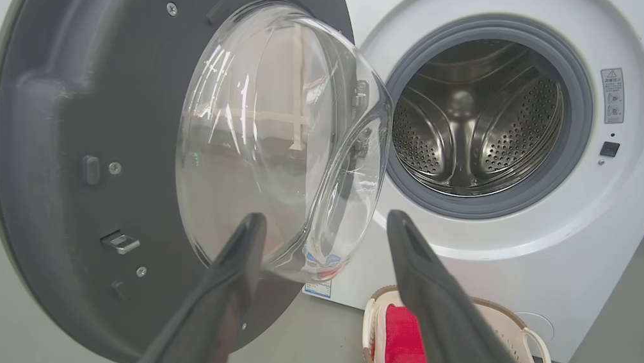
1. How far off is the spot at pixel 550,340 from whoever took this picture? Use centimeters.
Around 58.0 centimeters.
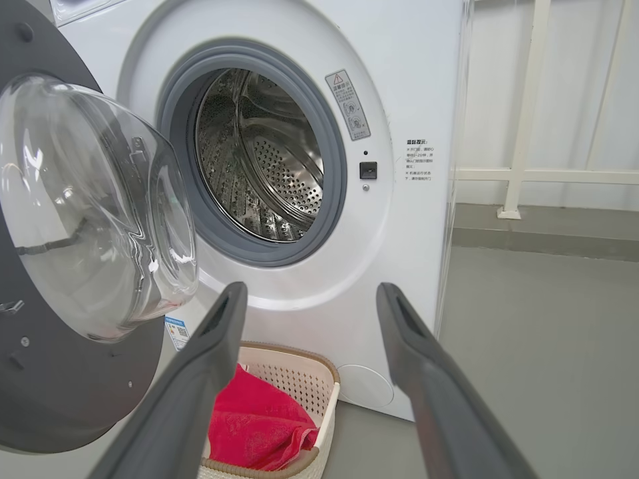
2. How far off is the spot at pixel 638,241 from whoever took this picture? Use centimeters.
Around 99.7 centimeters.
